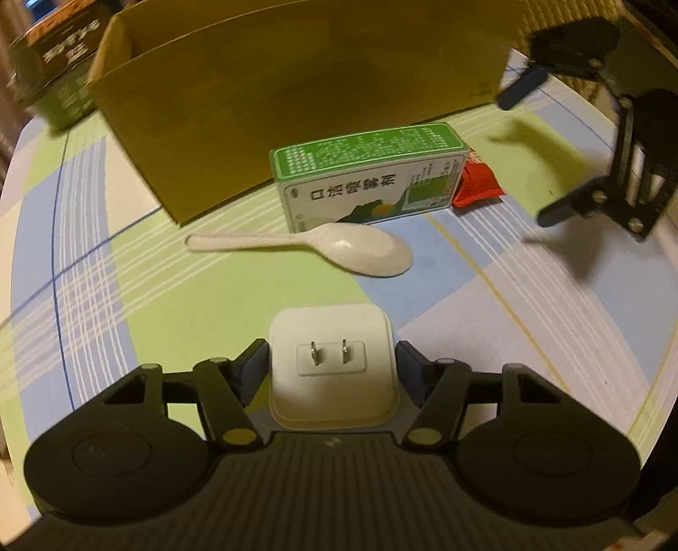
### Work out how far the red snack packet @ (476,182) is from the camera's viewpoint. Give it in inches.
I'd estimate 7.9 inches.

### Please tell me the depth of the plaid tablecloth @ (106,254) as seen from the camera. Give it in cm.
I'd estimate 20.5 centimeters.

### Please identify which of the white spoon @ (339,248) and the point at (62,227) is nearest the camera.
The white spoon @ (339,248) sits closer.

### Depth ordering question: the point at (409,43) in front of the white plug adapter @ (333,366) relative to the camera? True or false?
false

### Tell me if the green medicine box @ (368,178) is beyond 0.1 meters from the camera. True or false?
true

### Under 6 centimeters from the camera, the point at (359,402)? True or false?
false

